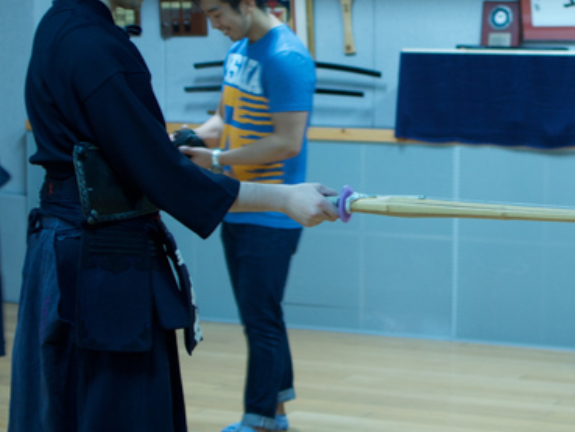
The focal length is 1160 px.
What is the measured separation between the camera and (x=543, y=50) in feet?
16.9

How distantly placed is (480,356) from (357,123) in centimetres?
140

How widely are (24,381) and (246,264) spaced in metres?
1.37

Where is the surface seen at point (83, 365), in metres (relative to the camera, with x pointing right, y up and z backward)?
(-0.38, -0.28, -2.24)

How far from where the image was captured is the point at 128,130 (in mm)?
2132

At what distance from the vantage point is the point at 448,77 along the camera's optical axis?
5336mm

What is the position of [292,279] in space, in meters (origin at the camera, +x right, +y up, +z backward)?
(0.03, -0.32, -5.85)

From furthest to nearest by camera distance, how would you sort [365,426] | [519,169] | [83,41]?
[519,169] > [365,426] > [83,41]

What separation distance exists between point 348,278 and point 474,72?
119 centimetres

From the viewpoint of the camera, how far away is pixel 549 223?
5180mm

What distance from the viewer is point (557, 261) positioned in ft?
17.1

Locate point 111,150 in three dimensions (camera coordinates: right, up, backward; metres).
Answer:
(-0.32, 0.12, -2.15)

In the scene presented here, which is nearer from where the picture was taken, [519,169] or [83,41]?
[83,41]

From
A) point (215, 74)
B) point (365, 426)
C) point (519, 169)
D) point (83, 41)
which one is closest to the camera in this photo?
point (83, 41)

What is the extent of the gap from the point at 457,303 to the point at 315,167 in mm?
963

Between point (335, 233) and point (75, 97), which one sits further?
point (335, 233)

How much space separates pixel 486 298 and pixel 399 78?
111 centimetres

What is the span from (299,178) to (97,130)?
1.62m

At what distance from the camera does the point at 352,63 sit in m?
5.88

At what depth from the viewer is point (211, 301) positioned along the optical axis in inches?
237

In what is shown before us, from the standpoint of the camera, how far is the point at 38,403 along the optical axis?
2.33 metres

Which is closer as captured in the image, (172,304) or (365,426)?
(172,304)

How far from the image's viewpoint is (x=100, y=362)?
222 centimetres
